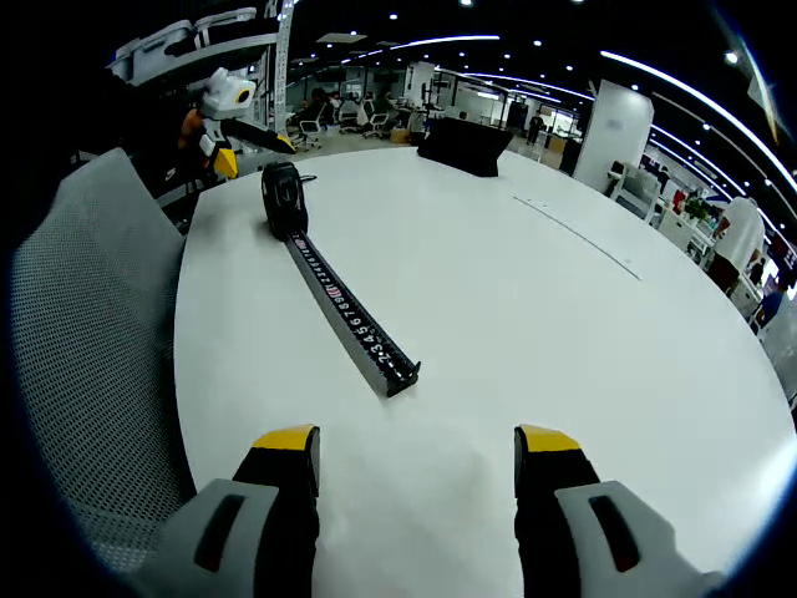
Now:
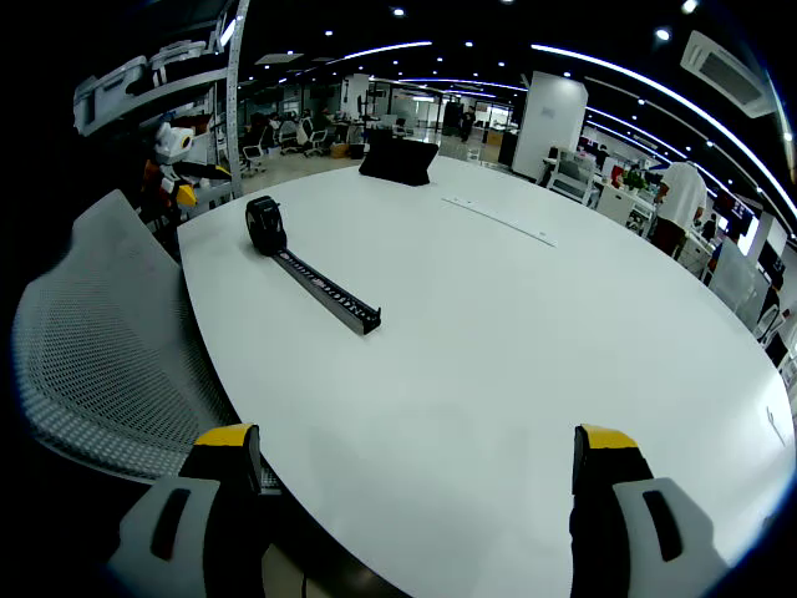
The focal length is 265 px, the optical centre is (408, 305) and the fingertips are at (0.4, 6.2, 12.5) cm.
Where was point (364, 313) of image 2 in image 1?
[393, 362]
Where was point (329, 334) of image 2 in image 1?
[337, 377]
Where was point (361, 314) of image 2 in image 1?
[388, 364]
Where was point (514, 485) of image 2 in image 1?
out of view
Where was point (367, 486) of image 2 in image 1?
out of view
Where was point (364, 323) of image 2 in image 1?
[390, 382]
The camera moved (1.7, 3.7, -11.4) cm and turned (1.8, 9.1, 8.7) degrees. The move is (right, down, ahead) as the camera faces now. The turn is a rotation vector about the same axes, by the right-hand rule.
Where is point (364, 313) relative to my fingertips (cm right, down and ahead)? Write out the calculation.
Match in image 1: (393, 362)
Lens distortion: small
Corrected for the turn = (393, 362) rotated by (-1.8, -9.1, -8.7) degrees = (360, 377)
Parallax in y = 377 - 313 = 64 px
Pixels from centre = 377 - 305 = 72 px
Depth = (focal length * move down - pixels from centre * move ahead) / parallax = (265 * 3.7 - 72 * (-11.4)) / 64 = (980.5 - (-820.8)) / 64 = 1801.3 / 64 = 28.1 cm
Right of the camera = (x - centre x) * depth / focal length = (364 - 408) * 28.1 / 265 = -4.7 cm
Down from the camera = (y - centre y) * depth / focal length = (313 - 305) * 28.1 / 265 = 0.8 cm
From the fingertips = (right, down, depth) - fingertips = (-4.7, 0.8, 28.1) - (0.4, 6.2, 12.5) = (-5.1, -5.4, 15.6) cm
Between the fingers? no
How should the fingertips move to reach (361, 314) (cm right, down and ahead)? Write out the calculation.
Match in image 1: (388, 364)
Lens distortion: small
Corrected for the turn = (388, 364) rotated by (-1.8, -9.1, -8.7) degrees = (355, 380)
Parallax in y = 380 - 314 = 66 px
Pixels from centre = 380 - 305 = 75 px
Depth = (focal length * move down - pixels from centre * move ahead) / parallax = (265 * 3.7 - 75 * (-11.4)) / 66 = (980.5 - (-855)) / 66 = 1835.5 / 66 = 27.8 cm
Right of the camera = (x - centre x) * depth / focal length = (361 - 408) * 27.8 / 265 = -4.9 cm
Down from the camera = (y - centre y) * depth / focal length = (314 - 305) * 27.8 / 265 = 0.9 cm
From the fingertips = (right, down, depth) - fingertips = (-4.9, 0.9, 27.8) - (0.4, 6.2, 12.5) = (-5.3, -5.3, 15.3) cm
Between the fingers? no
